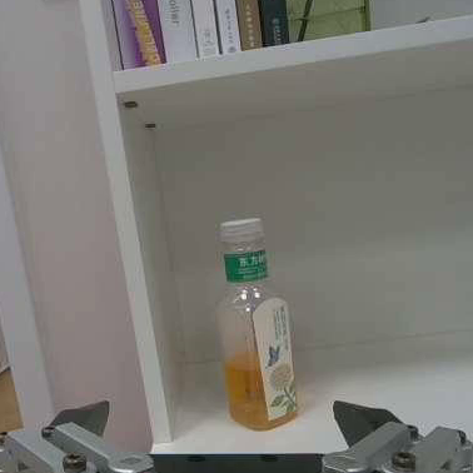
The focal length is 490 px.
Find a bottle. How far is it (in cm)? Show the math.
Position in the image: (252, 315)
Edge pixels: (241, 221), (267, 428)
Apparent size = √((267 − 241)² + (428 − 221)²) = 209 px
Physical size ≈ 20.2 cm
Distance from the camera = focal length × physical size ÷ apparent size = 490 × 20.2 ÷ 209 = 47.4 cm
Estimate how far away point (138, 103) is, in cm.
47.7
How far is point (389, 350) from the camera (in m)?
0.657
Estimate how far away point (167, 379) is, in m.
0.509
